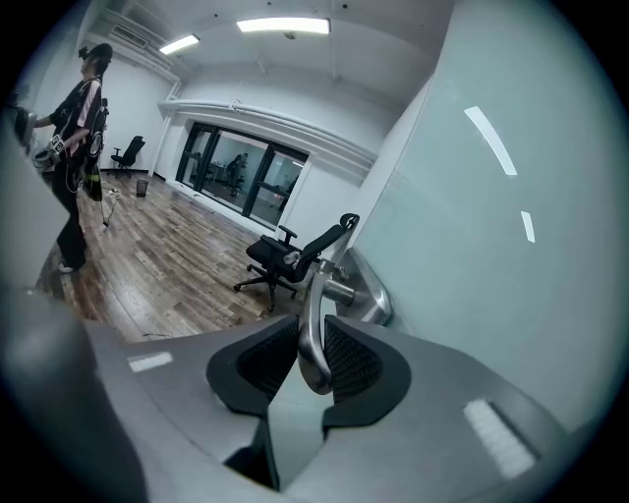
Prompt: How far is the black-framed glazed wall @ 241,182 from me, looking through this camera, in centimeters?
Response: 247.1 cm

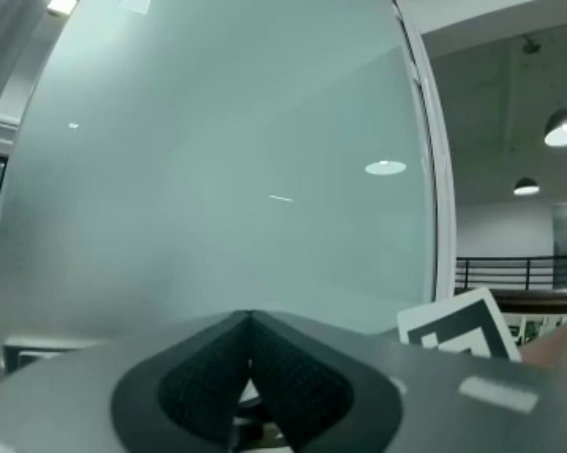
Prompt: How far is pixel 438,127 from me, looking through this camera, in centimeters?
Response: 66.3 cm

